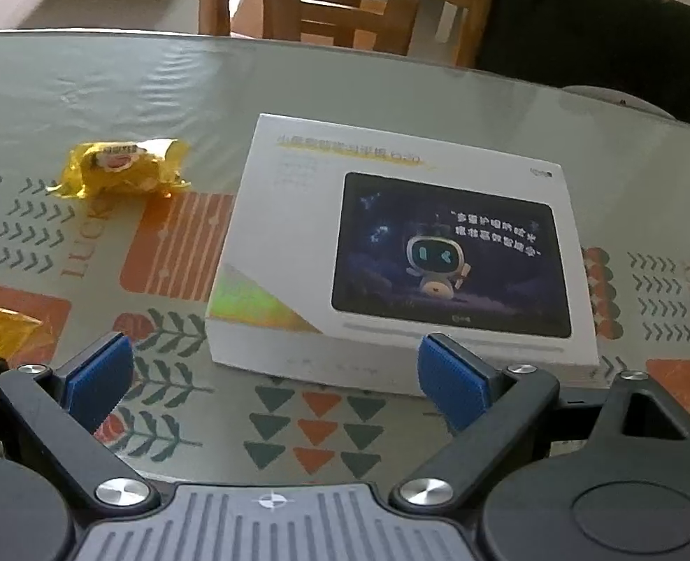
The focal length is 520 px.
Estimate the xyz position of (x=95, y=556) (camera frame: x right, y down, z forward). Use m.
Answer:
(-0.025, 0.031, 0.046)

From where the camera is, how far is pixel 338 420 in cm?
34.4

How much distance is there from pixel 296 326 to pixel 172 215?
0.581 feet

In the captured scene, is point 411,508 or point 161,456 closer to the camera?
point 411,508

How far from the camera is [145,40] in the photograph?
1.716ft

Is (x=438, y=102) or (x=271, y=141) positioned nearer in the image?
(x=271, y=141)

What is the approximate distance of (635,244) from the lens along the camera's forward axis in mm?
465

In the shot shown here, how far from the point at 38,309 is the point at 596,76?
71.9 centimetres

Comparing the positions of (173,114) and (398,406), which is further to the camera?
(173,114)

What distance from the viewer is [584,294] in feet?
1.10

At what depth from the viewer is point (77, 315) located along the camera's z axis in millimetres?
348

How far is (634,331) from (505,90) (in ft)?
1.02

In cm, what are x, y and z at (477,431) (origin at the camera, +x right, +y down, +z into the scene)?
(2.1, 2.4, 7.7)

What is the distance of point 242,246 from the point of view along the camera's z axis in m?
0.32

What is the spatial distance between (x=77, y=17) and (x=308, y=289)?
206.8 cm

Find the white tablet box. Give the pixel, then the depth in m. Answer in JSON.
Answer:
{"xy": [403, 248], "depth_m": 0.333}

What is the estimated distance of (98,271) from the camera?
370 mm

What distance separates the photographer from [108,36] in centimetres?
52.2
